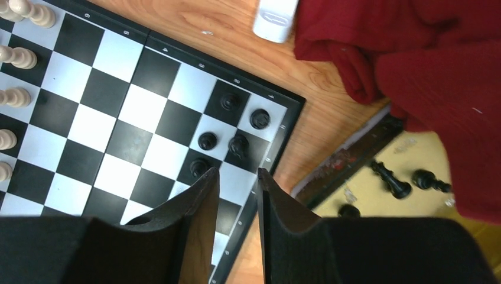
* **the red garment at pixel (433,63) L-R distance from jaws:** Right: 9.4 centimetres
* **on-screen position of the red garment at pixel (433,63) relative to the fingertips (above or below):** Above
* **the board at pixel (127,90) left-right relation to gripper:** Left
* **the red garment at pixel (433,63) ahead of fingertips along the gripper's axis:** 2.4 centimetres
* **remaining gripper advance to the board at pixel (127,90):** 8.4 centimetres
